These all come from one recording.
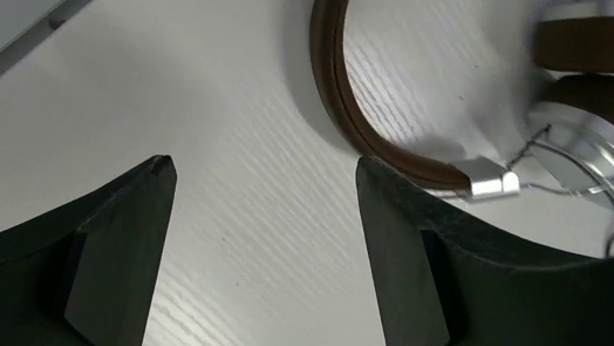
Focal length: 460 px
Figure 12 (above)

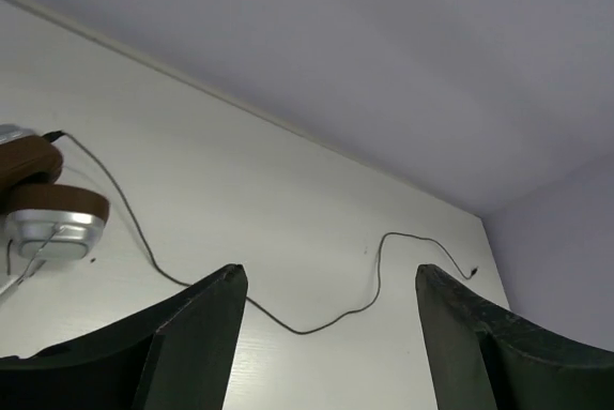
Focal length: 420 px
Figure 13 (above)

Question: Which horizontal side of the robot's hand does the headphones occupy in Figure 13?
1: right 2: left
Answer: 2

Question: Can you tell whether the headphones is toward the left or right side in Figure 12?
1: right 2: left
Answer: 1

